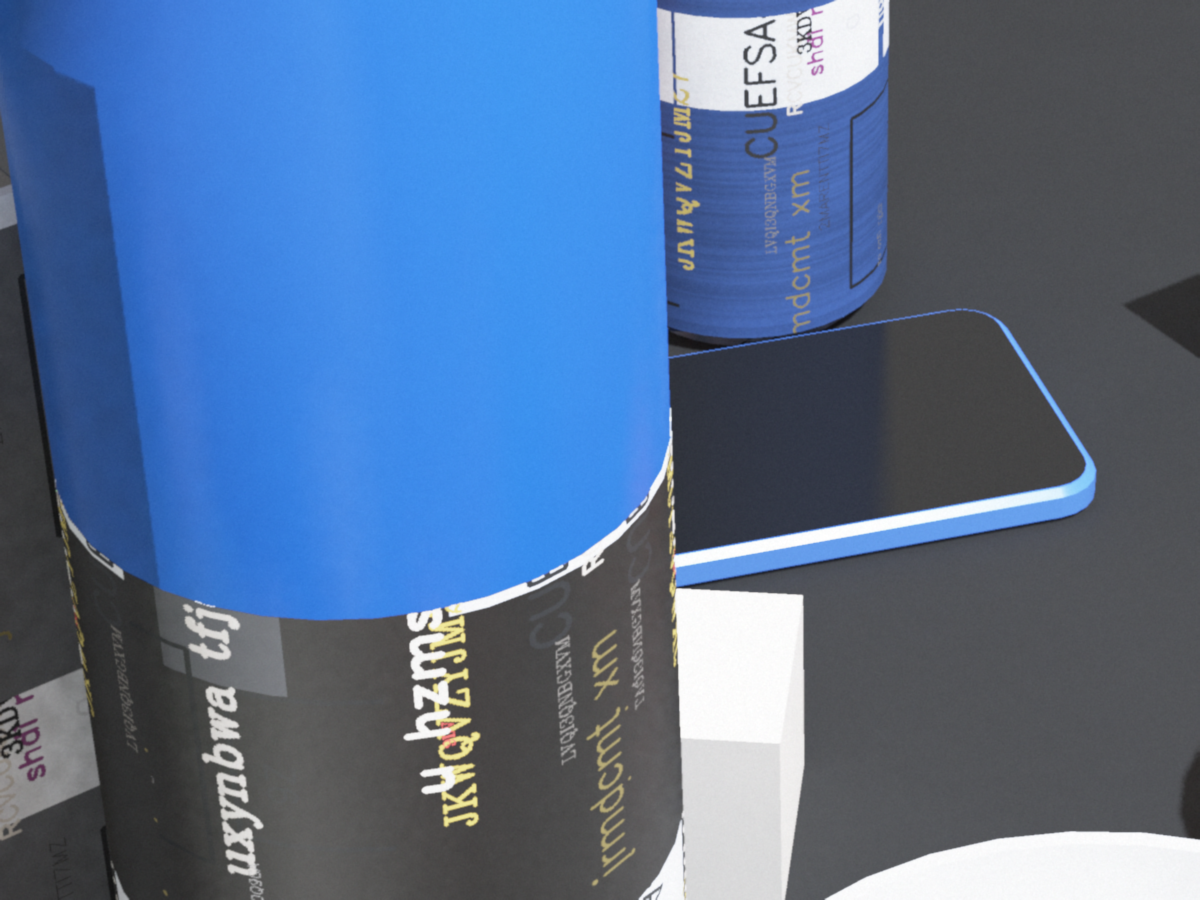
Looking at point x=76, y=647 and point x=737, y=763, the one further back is point x=737, y=763.
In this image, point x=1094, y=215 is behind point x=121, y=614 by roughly 14 inches.
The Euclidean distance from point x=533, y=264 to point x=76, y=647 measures 5 inches.
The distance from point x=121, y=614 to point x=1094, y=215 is 16 inches.
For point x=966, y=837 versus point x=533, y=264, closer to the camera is point x=533, y=264.
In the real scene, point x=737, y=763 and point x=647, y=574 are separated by 5 inches, point to point.
